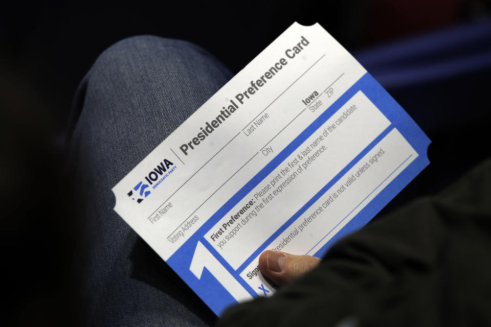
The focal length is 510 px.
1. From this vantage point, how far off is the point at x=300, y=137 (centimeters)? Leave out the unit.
40.2
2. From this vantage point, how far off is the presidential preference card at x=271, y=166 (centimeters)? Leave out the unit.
39.8
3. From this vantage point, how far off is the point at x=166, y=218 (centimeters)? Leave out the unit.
38.0
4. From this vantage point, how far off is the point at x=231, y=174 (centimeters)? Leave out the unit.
39.3
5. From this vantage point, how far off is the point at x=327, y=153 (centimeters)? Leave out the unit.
40.4
